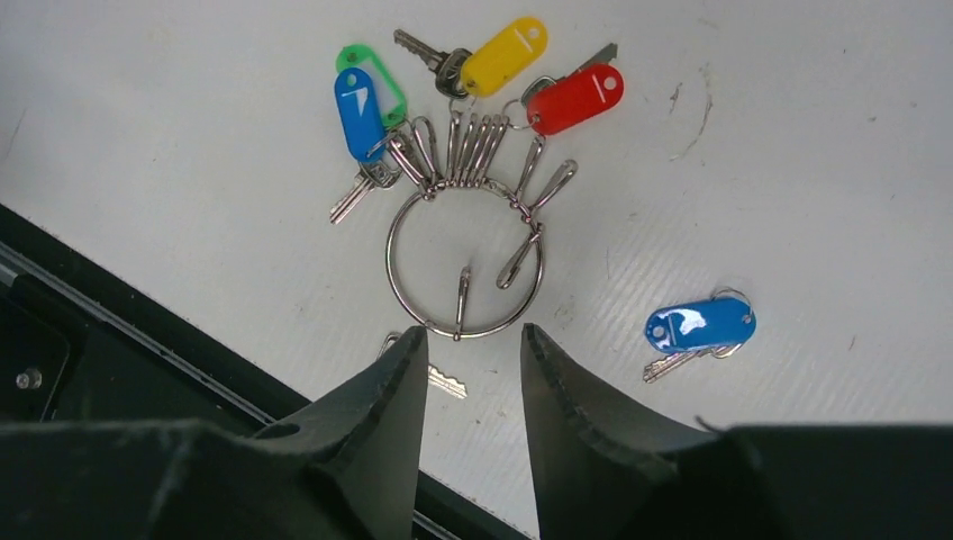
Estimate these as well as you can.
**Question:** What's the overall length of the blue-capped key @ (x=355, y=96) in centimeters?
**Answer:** 4.8

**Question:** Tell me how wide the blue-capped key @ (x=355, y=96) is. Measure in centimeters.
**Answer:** 2.1

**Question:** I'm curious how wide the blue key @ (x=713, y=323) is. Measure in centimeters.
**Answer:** 2.2

